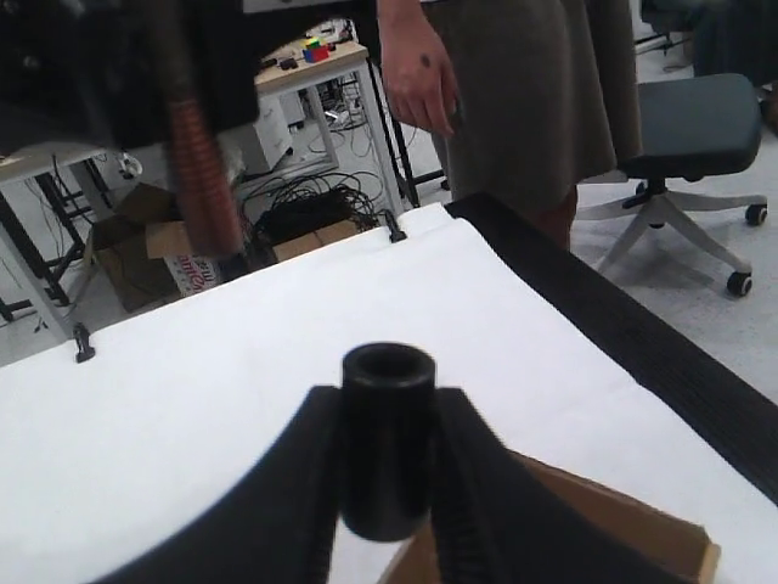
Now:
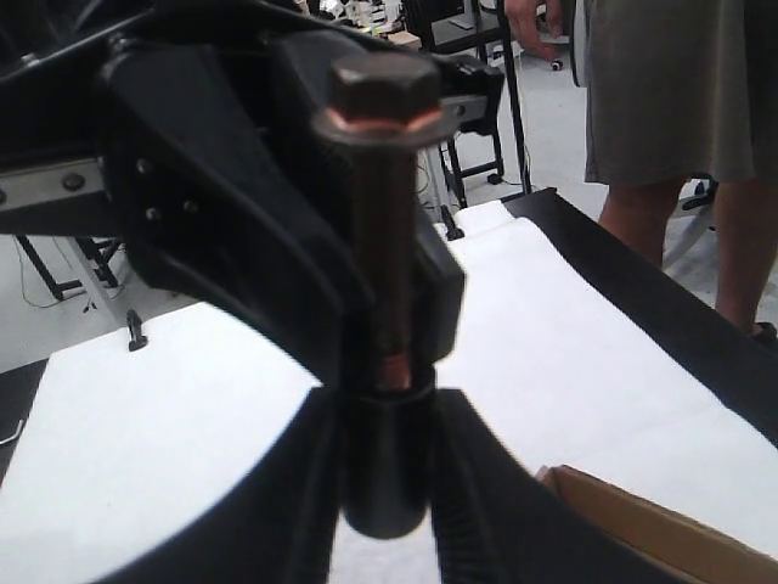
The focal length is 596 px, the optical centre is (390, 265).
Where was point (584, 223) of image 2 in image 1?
[515, 222]
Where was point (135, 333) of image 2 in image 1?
[83, 345]
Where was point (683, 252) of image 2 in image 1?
[626, 249]
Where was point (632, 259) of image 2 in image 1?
[560, 254]
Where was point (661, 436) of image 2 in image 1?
[581, 413]
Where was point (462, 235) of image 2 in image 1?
[404, 237]
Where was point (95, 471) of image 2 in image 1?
[43, 480]
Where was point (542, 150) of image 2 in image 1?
hidden
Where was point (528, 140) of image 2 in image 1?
hidden
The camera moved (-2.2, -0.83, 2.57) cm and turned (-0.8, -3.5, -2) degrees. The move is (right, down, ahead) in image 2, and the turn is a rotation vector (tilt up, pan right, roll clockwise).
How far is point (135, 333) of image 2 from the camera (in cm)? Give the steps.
Match in image 1: (83, 345)
Lens distortion: small
Without the rotation = (83, 345) rotated by (0.8, 3.5, 2) degrees = (126, 325)
Disparity in x = 126 - 135 = -9 px, too small to triangulate
Depth: about 72.6 cm
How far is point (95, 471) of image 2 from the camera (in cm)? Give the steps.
Match in image 1: (43, 480)
Lens distortion: small
Without the rotation = (43, 480) rotated by (0.8, 3.5, 2) degrees = (85, 453)
Disparity in y = 453 - 471 = -18 px
Pixels from centre = 453 - 265 = 188 px
Depth = (focal length * move down - pixels from centre * move ahead) / disparity = (596 * (-0.83) - 188 * 2.57) / (-18) = (-494.68 - 483.16) / (-18) = -977.84 / (-18) = 54.3 cm
